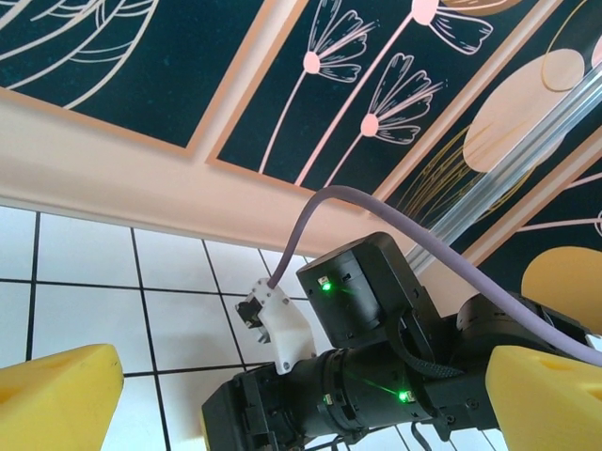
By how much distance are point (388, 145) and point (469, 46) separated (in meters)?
0.178

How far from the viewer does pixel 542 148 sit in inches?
28.90

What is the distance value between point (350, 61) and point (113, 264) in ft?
1.229

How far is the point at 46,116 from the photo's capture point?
37.5cm

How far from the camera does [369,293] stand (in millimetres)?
241

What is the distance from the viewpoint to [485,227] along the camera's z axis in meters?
0.803

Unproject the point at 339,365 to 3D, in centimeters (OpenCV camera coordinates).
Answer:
(2.9, 9.9, 26.5)

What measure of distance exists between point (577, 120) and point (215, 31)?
69.4 centimetres

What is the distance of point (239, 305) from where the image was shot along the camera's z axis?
0.318 meters

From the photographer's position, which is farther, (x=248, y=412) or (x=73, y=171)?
(x=73, y=171)

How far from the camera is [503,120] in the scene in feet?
2.235

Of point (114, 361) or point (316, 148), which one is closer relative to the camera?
point (114, 361)

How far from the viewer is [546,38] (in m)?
0.576

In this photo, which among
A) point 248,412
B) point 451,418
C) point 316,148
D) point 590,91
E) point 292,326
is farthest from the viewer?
point 590,91

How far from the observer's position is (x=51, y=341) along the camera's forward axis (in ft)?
1.033

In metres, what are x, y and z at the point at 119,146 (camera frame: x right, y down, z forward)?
(-0.206, -0.094, 0.426)

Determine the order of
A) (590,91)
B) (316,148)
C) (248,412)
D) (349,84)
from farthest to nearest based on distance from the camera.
(590,91), (316,148), (349,84), (248,412)

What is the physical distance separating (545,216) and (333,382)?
0.665 meters

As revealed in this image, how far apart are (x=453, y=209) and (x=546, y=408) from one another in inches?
32.05

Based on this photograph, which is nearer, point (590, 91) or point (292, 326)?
point (292, 326)

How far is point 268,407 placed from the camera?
10.63 inches

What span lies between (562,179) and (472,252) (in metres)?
0.220

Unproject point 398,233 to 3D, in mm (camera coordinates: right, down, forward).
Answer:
(215, 13, 807)
